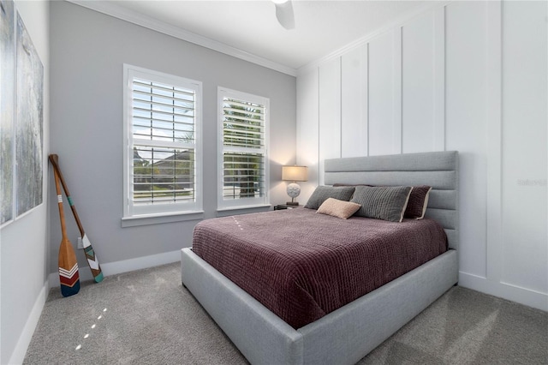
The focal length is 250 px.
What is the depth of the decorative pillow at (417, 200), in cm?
243.9
